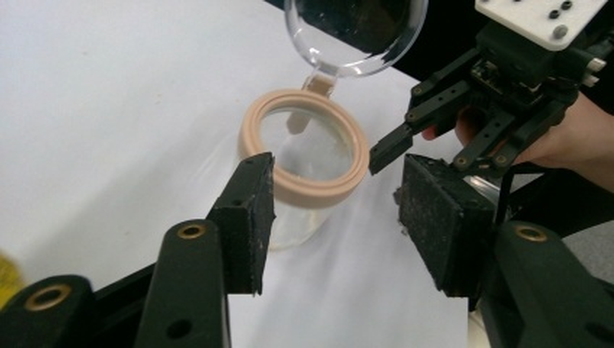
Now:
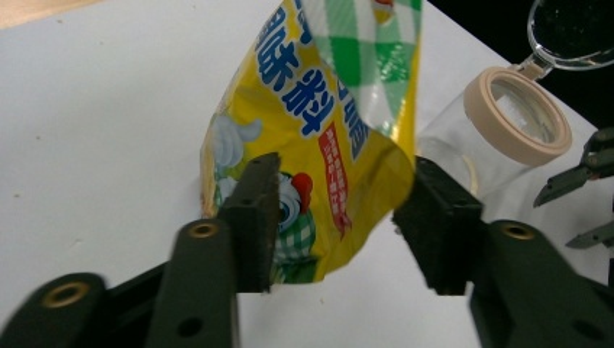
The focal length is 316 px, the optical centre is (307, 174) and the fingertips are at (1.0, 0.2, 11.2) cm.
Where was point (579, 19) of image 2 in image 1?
[348, 19]
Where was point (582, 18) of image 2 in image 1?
[350, 17]
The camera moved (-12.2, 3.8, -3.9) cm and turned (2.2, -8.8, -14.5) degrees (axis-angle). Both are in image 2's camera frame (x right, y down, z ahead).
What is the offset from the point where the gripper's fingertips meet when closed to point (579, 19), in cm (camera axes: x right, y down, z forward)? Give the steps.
Match in image 1: (348, 19)
Lens distortion: small
Corrected for the turn = (348, 19) rotated by (-2.2, 8.8, 14.5) degrees = (435, 49)
Shift in x = 435 − 579 = -144 px
Pixels from centre = 435 − 307 = 128 px
Depth = (focal length × move right − pixels from centre × move ahead) ÷ shift = (316 × (-12.2) − 128 × (-3.9)) ÷ (-144) = (-3855.2 − (-499.2)) ÷ (-144) = -3356 ÷ (-144) = 23.3 cm
Right of the camera ≈ 20.3 cm
Down from the camera ≈ -11.5 cm
Offset = (right, down, depth) − fingertips = (20.3, -11.5, 23.3) − (1.0, 0.2, 11.2) = (19.3, -11.7, 12.1) cm
Between the fingers? no
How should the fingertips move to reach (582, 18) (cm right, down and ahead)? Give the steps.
Match in image 1: (350, 17)
Lens distortion: small
Corrected for the turn = (350, 17) rotated by (-2.2, 8.8, 14.5) degrees = (437, 48)
Shift in x = 437 − 582 = -145 px
Pixels from centre = 437 − 307 = 130 px
Depth = (focal length × move right − pixels from centre × move ahead) ÷ shift = (316 × (-12.2) − 130 × (-3.9)) ÷ (-145) = (-3855.2 − (-507)) ÷ (-145) = -3348.2 ÷ (-145) = 23.1 cm
Right of the camera ≈ 20.4 cm
Down from the camera ≈ -11.5 cm
Offset = (right, down, depth) − fingertips = (20.4, -11.5, 23.1) − (1.0, 0.2, 11.2) = (19.4, -11.7, 11.9) cm
Between the fingers? no
